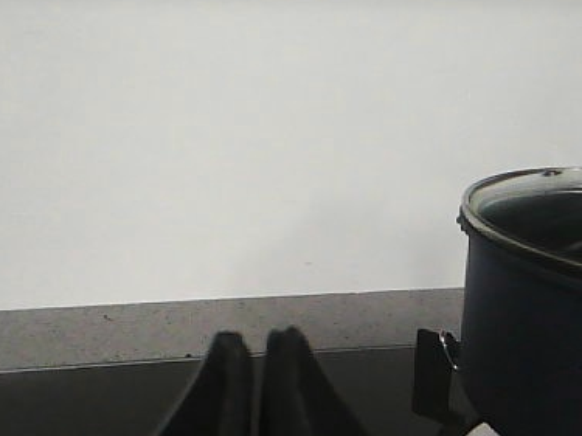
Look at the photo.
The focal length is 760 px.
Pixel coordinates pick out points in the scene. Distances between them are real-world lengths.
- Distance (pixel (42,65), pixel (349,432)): 18.8 inches
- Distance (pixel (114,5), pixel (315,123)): 6.6 inches
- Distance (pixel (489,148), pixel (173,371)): 11.6 inches
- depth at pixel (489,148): 23.5 inches
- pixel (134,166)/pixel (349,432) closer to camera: pixel (349,432)
